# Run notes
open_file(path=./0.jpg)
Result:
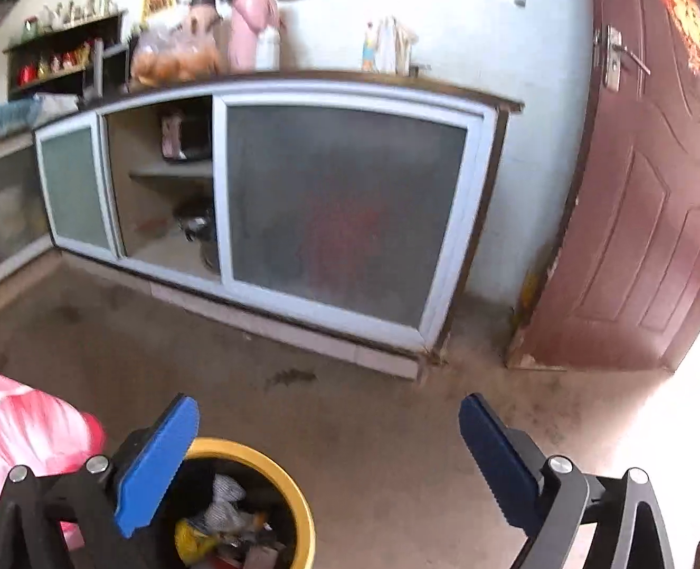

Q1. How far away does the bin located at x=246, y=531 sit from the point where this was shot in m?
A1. 0.358 m

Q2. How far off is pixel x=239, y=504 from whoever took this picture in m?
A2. 0.393 m

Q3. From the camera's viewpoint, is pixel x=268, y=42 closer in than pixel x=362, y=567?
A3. No

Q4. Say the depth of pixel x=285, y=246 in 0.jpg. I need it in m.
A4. 0.796 m

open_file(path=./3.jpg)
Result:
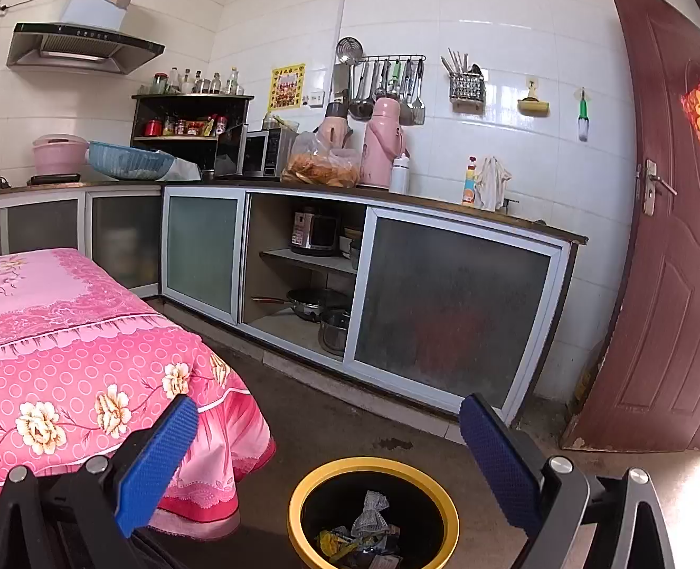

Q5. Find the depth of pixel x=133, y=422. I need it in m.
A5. 0.249 m

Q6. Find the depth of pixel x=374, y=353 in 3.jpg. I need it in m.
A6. 1.069 m

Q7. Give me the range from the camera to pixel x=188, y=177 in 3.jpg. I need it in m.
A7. 1.842 m

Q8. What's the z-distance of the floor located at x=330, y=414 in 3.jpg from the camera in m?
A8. 1.058 m

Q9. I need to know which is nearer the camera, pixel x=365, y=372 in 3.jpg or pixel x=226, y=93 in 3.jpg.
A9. Pixel x=365, y=372 in 3.jpg

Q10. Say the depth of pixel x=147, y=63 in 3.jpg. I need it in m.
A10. 1.494 m

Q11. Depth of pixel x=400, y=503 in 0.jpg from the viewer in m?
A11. 0.569 m

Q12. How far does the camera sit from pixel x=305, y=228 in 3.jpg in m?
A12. 1.386 m

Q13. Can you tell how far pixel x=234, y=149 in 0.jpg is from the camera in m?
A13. 0.691 m

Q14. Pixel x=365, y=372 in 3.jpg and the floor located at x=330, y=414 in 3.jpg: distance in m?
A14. 0.190 m

